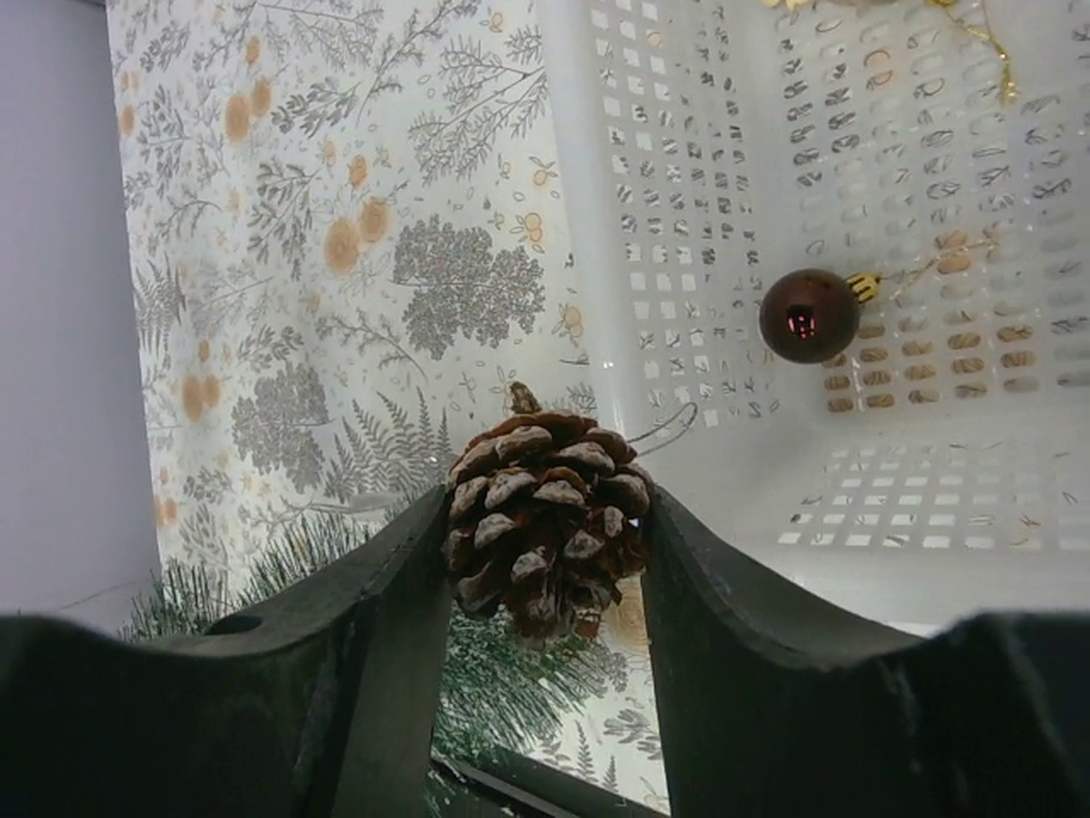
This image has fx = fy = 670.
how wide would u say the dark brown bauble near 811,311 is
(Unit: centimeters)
3.6 centimeters

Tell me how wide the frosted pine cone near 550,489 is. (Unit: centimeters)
4.2 centimeters

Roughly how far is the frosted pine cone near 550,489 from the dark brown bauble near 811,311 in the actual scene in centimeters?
16.8 centimeters

